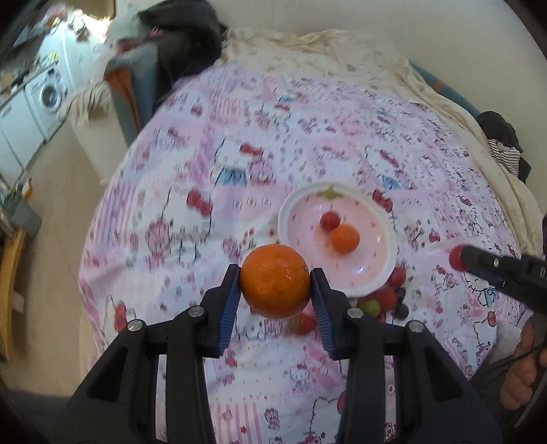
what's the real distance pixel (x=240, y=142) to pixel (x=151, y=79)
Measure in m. roughly 0.290 m
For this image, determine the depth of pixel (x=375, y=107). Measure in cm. roughly 60.6 cm
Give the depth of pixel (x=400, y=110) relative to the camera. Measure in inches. roughly 26.3 in
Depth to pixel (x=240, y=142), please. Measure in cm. roughly 39.7 cm
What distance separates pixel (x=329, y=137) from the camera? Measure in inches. roughly 18.3 in
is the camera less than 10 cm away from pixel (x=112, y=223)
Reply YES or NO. NO
